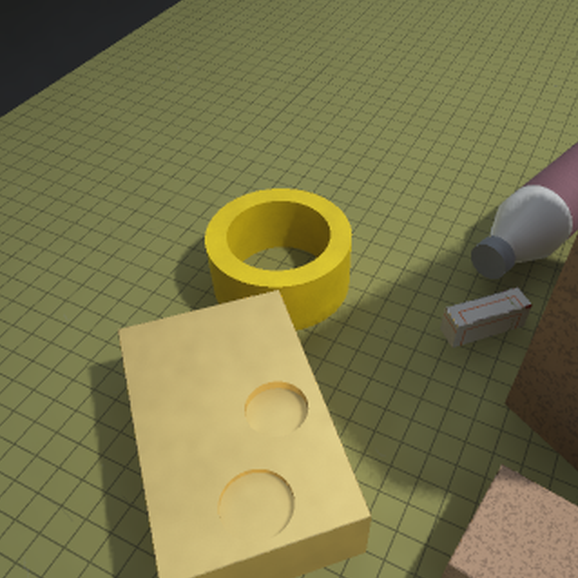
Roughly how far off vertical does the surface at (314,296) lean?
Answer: 0°
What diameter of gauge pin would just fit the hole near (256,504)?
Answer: 0.04 m
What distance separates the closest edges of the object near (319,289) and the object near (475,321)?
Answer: 0.08 m
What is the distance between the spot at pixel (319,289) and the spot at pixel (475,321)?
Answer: 0.11 m
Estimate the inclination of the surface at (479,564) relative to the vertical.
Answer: 90°
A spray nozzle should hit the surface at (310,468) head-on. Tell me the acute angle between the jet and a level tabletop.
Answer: 90°
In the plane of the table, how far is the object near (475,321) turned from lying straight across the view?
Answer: 18°
